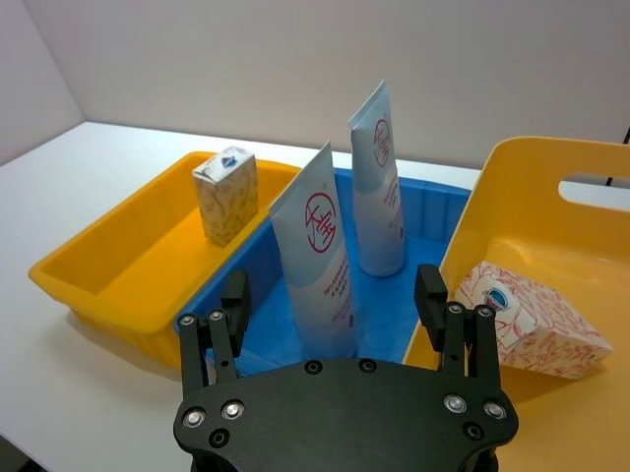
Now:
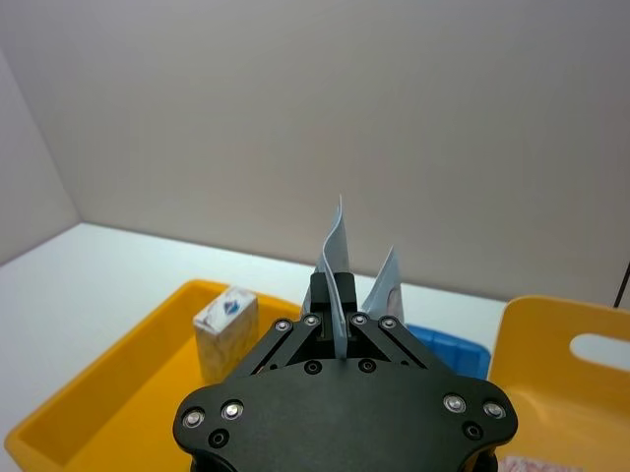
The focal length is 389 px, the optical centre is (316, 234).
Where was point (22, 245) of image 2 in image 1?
[29, 141]
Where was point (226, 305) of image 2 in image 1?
[224, 159]
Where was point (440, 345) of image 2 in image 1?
[431, 193]
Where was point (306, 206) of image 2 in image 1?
[305, 82]
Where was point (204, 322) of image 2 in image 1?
[202, 173]
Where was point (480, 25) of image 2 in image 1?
out of view
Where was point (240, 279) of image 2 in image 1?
hidden
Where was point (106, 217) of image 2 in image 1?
[109, 114]
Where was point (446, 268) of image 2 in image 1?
[445, 141]
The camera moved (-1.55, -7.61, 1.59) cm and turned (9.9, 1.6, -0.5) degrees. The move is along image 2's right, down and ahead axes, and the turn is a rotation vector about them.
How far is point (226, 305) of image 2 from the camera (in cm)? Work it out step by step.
Same point in image 1: (224, 159)
Lens distortion: small
With the camera's turn undone = (224, 159) rotated by (-9.9, -1.6, 0.5) degrees = (215, 226)
Shift in y = 226 - 305 = -79 px
Pixels from centre = 226 - 234 = -8 px
Depth = (focal length * move down - pixels from centre * move ahead) / shift = (389 * (-7.61) - (-8) * 1.59) / (-79) = (-2960.29 - (-12.72)) / (-79) = -2947.57 / (-79) = 37.3 cm
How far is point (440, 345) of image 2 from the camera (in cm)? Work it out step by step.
Same point in image 1: (431, 193)
Lens distortion: small
With the camera's turn undone = (431, 193) rotated by (-9.9, -1.6, 0.5) degrees = (419, 261)
Shift in y = 261 - 345 = -84 px
Pixels from centre = 261 - 234 = 27 px
Depth = (focal length * move down - pixels from centre * move ahead) / shift = (389 * (-7.61) - 27 * 1.59) / (-84) = (-2960.29 - 42.93) / (-84) = -3003.22 / (-84) = 35.8 cm
